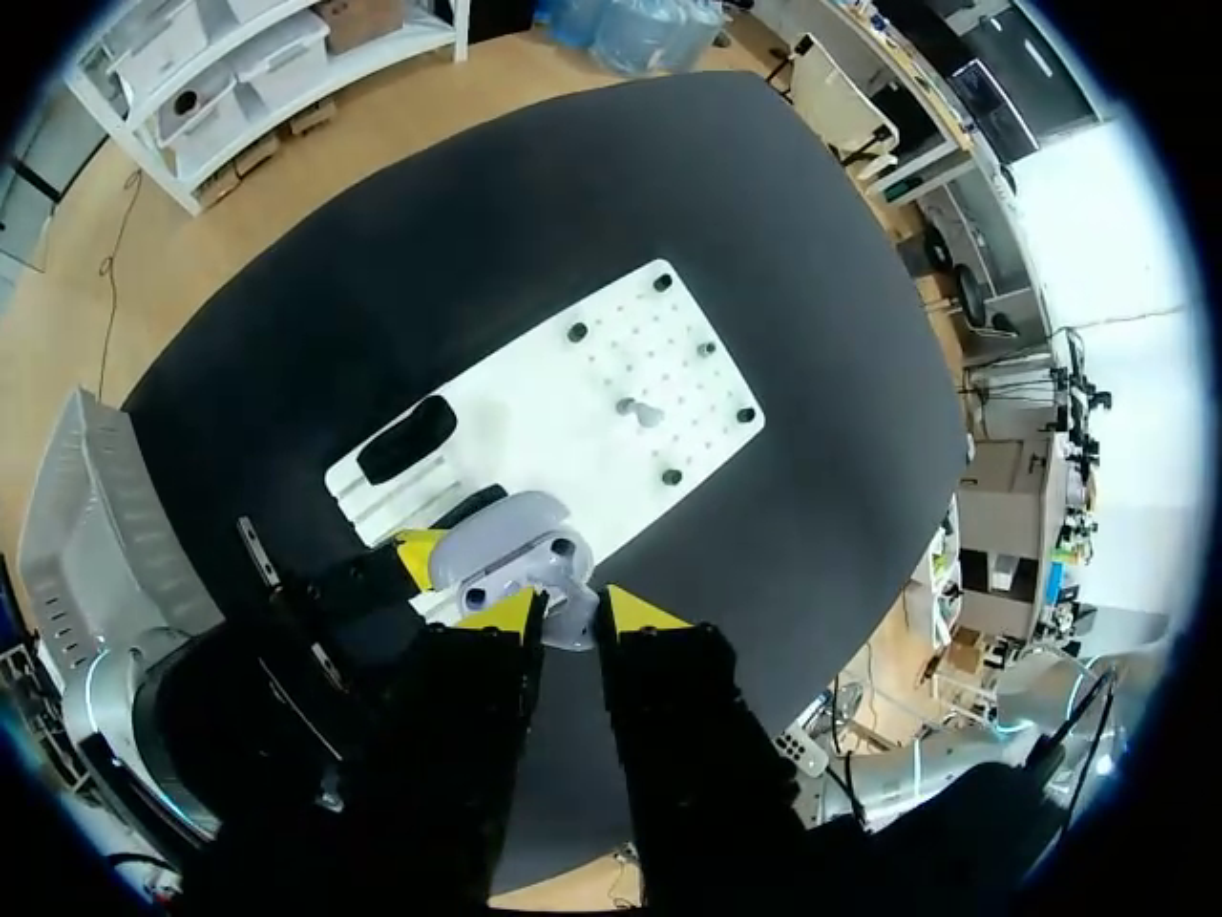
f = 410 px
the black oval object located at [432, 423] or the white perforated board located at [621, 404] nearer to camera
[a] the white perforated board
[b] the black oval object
[b] the black oval object

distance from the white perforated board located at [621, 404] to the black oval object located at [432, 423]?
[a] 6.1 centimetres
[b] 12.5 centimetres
[b] 12.5 centimetres

